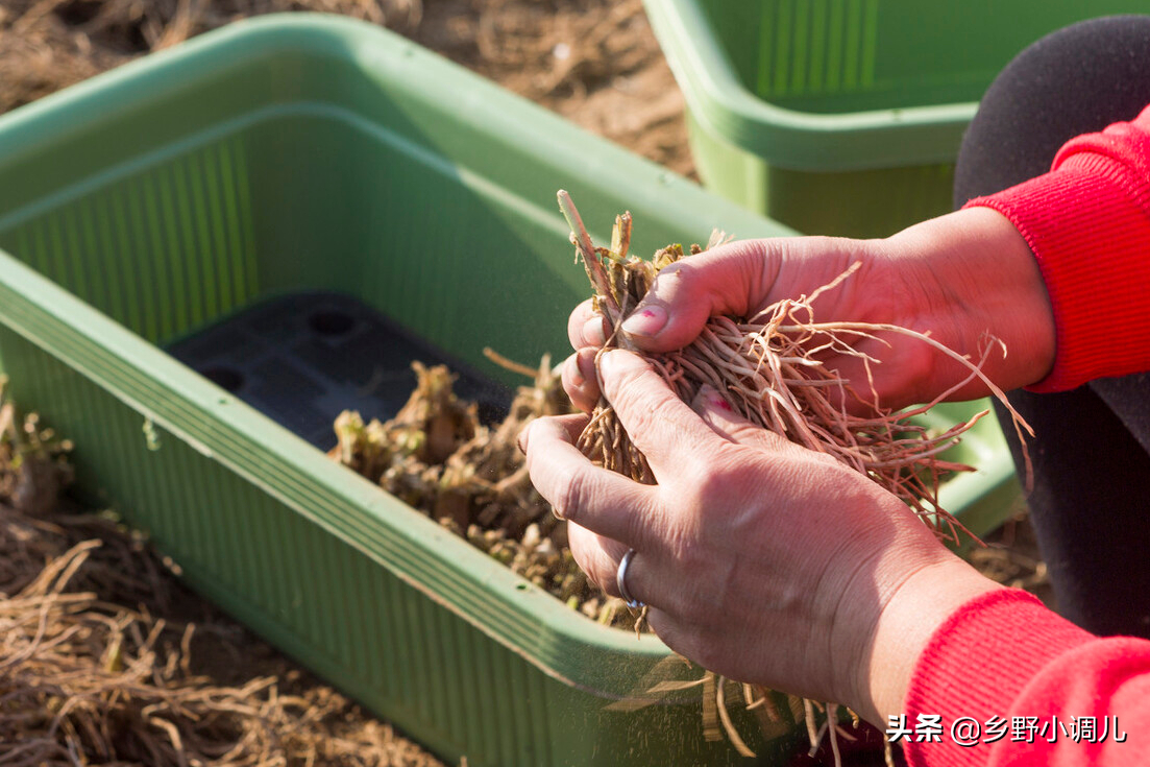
Comparing the bundle of chive roots near (775,398) and the red sweater cuff near (981,669), the smaller distance from the camera belongs to the red sweater cuff.
